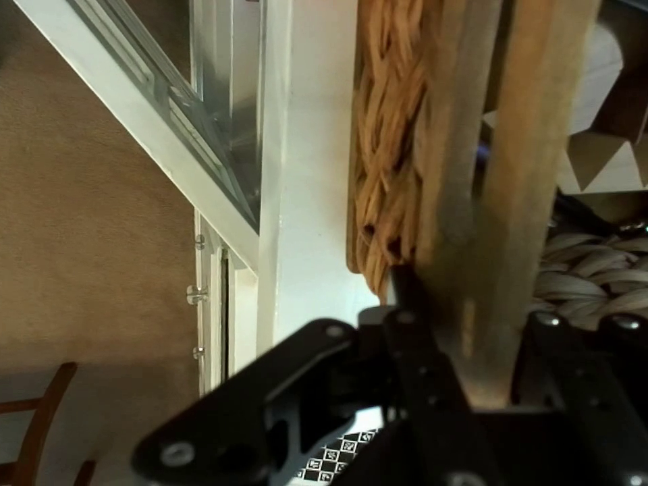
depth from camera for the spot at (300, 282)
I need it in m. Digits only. 0.338
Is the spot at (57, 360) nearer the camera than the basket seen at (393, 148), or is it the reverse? basket seen at (393, 148)
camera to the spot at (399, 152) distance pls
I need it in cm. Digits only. 16.3
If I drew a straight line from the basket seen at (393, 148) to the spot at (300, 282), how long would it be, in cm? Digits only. 18.5
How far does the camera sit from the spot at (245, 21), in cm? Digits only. 87.0
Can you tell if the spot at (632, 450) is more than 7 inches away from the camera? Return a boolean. false
